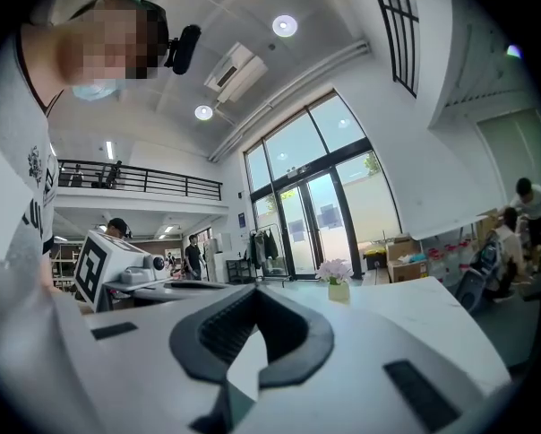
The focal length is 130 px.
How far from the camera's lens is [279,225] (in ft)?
12.003

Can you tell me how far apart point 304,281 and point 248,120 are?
473.7cm

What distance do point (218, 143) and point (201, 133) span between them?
0.787m

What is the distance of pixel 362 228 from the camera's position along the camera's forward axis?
2.442 meters

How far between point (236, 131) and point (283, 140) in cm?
153.9

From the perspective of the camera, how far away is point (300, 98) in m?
2.934

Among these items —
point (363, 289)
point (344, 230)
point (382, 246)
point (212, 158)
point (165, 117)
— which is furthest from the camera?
point (212, 158)

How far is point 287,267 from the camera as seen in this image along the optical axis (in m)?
3.386

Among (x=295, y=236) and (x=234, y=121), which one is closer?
(x=295, y=236)

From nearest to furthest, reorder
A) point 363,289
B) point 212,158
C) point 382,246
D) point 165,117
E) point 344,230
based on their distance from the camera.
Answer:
point 363,289, point 382,246, point 344,230, point 165,117, point 212,158

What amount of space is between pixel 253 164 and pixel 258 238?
2.545m

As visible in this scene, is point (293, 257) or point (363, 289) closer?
point (363, 289)

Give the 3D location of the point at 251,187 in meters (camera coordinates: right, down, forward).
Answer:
(-0.628, -0.961, 4.363)

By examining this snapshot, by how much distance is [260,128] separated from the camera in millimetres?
3755

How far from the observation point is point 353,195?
8.469ft

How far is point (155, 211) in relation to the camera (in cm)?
288.2

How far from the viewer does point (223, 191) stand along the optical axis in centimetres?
484.8

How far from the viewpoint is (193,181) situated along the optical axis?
4.074 meters

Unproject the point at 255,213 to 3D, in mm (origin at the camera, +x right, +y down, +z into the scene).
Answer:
(-463, -99, 4201)

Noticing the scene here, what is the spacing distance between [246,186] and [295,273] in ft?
9.740

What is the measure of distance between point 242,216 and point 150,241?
187.89 inches

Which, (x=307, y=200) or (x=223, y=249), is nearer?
(x=307, y=200)

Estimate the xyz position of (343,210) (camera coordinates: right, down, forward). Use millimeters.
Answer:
(1529, -145, 2681)
